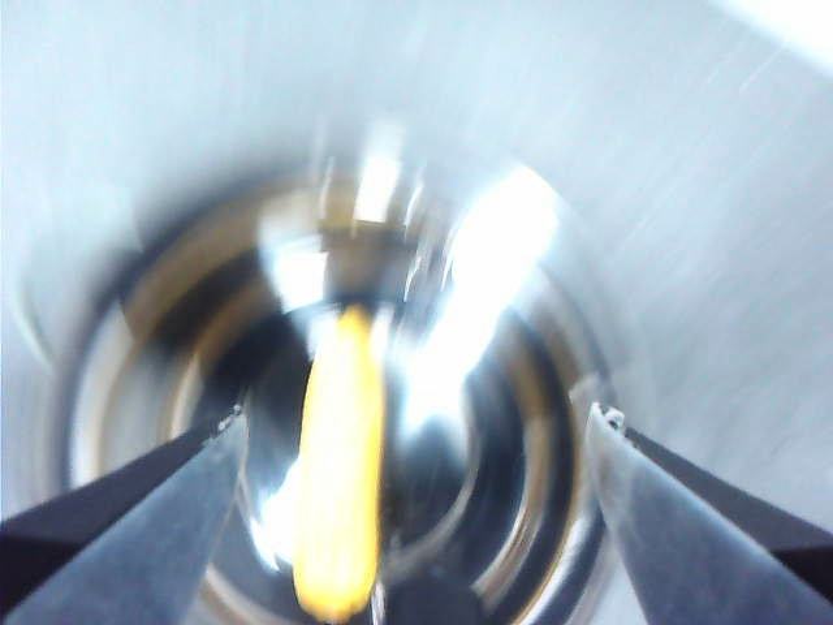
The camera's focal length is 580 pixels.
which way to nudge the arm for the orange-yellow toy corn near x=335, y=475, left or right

left

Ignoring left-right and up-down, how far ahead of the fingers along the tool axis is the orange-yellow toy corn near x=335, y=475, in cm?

11.0

